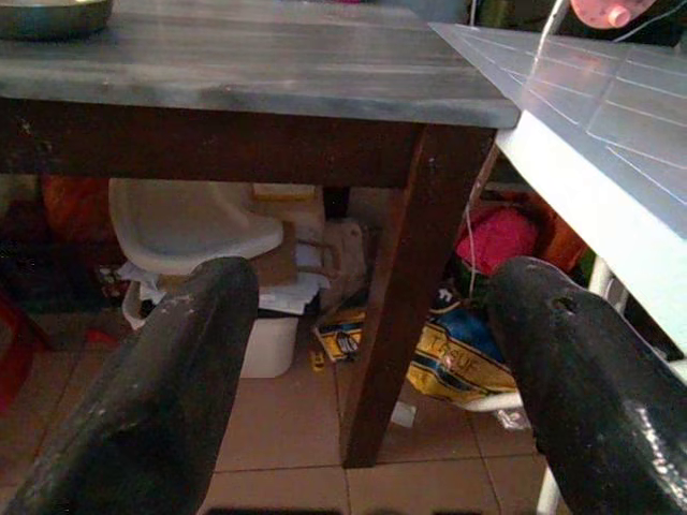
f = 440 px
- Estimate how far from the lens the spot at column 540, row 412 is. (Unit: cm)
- The spot at column 540, row 412 sits about 7.9 cm away.
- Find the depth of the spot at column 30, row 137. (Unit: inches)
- Roughly 13.0 in from the viewpoint.
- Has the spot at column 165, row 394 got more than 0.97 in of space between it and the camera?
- yes
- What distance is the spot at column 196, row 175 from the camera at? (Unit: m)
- About 0.367 m from the camera.
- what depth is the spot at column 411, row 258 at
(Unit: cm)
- Looks like 43.8 cm.
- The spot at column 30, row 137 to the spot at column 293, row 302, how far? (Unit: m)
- Somewhere around 0.503 m.
